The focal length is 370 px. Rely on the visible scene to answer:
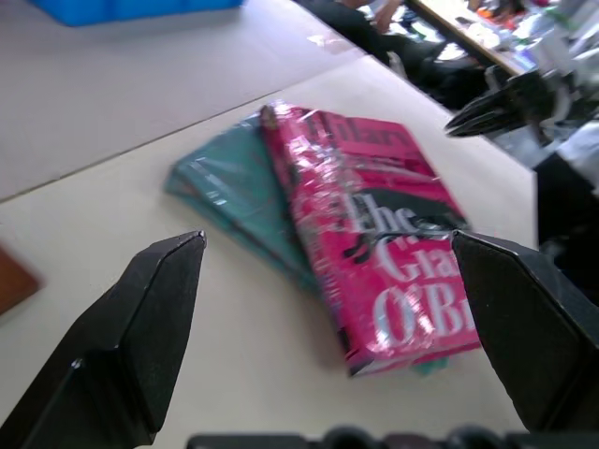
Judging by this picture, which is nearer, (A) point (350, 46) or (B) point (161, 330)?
(B) point (161, 330)

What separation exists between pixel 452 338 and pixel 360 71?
481mm

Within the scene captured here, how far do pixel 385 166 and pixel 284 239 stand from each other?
12.6 cm

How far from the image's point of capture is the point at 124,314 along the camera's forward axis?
0.204 ft

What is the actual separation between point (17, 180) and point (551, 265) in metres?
0.265

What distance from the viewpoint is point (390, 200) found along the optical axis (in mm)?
299

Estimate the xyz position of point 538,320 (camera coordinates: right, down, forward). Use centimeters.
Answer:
(4.5, 1.8, 6.8)

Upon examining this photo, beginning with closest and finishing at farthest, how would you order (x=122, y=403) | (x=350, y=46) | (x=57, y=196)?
(x=122, y=403) → (x=57, y=196) → (x=350, y=46)

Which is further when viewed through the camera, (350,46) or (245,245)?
(350,46)

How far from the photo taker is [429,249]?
0.913 feet

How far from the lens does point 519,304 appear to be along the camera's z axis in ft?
0.241

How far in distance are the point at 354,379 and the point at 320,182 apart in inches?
5.44

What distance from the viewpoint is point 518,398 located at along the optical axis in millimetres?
74

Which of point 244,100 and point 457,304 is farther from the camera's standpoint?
point 244,100

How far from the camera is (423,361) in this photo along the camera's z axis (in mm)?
242

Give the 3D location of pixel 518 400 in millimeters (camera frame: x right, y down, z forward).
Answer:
(45, 36, 74)

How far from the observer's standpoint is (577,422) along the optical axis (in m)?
0.061

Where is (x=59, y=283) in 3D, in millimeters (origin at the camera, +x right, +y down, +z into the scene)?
(-122, 30, 186)

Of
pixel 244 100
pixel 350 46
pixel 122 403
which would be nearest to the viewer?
pixel 122 403

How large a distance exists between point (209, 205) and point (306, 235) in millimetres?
70

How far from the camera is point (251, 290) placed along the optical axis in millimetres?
236

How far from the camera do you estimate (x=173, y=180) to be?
0.261 meters

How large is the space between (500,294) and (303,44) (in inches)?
22.12
